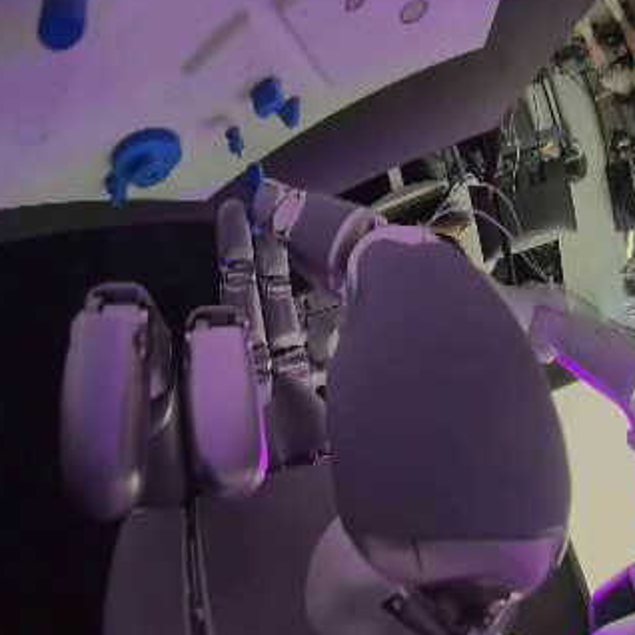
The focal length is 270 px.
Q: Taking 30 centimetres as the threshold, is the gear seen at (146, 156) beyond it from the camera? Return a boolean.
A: False
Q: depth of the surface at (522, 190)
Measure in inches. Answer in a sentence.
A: The z-distance from the camera to the surface at (522, 190) is 43.6 inches.
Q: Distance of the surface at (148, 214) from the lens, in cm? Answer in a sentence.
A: The surface at (148, 214) lies at roughly 35.2 centimetres from the camera.
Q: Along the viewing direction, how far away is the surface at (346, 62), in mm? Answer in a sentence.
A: The depth of the surface at (346, 62) is 182 millimetres.
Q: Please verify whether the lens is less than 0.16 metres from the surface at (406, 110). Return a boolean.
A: False
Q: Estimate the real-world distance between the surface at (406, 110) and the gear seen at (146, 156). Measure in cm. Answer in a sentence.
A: Taking depth into account, the surface at (406, 110) and the gear seen at (146, 156) are 32.1 centimetres apart.
